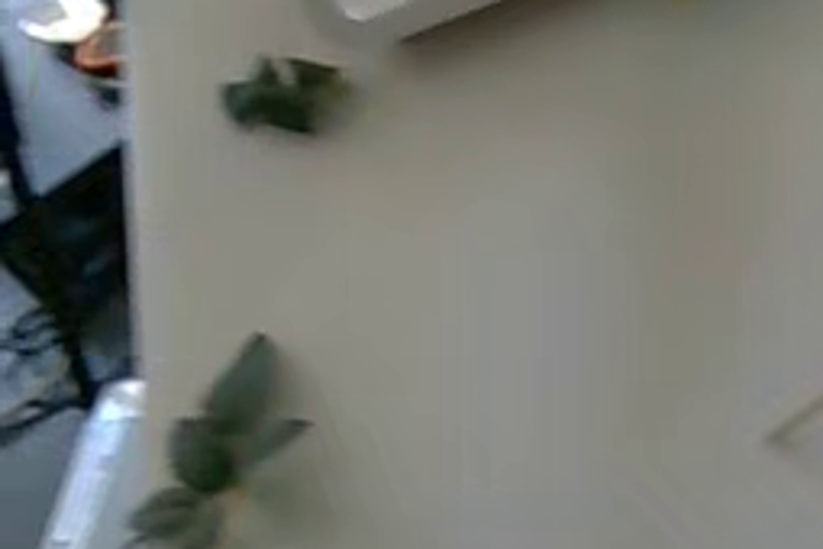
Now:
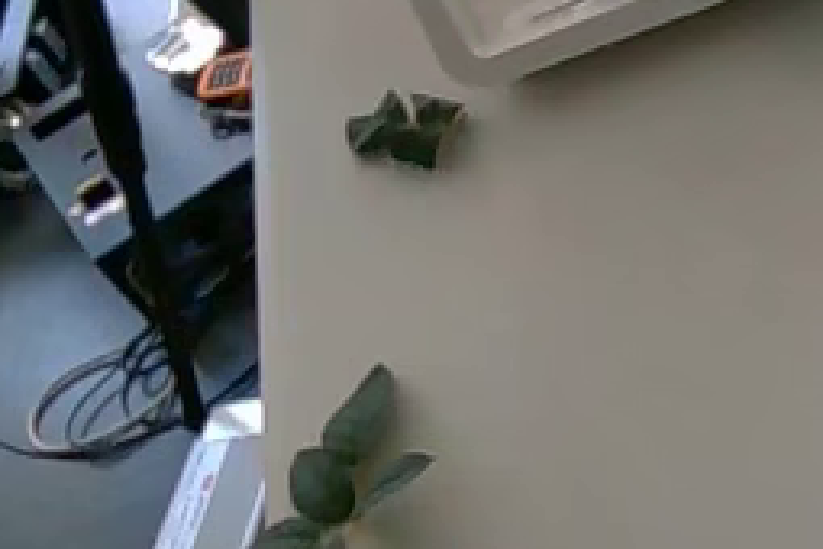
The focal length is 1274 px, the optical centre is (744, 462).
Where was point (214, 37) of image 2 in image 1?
[95, 6]
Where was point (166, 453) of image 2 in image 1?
[58, 434]
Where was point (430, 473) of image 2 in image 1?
[312, 437]
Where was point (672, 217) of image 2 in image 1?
[552, 178]
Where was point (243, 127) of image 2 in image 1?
[128, 98]
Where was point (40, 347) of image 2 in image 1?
out of view
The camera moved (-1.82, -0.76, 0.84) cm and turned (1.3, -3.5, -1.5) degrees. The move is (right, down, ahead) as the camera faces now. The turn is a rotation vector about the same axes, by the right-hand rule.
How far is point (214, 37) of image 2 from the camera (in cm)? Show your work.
Match in image 1: (95, 6)
Lens distortion: too large to triangulate
Estimated depth ≈ 202.1 cm
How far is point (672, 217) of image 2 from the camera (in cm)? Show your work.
Match in image 1: (552, 178)
Lens distortion: small
With the camera's turn undone = (552, 178) rotated by (-1.3, 3.5, 1.5) degrees = (639, 206)
Disparity in x = 639 − 672 = -33 px
Pixels from centre = 639 − 744 = -105 px
Depth = (focal length × move right − pixels from centre × move ahead) / disparity = (1274 × (-1.82) − (-105) × 0.84) / (-33) = (-2318.68 − (-88.2)) / (-33) = -2230.48 / (-33) = 67.6 cm
